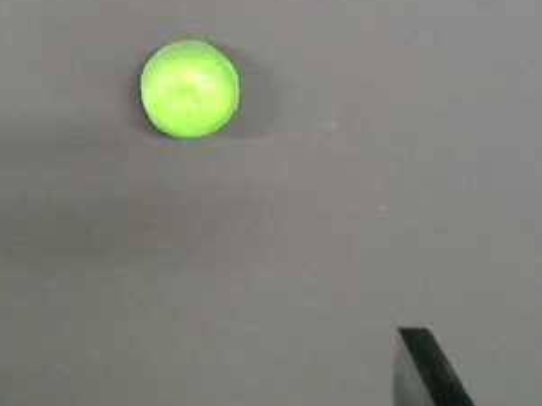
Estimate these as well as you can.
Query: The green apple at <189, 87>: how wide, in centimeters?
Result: 7.4 centimeters.
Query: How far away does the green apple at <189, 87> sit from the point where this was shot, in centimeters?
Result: 50.3 centimeters.
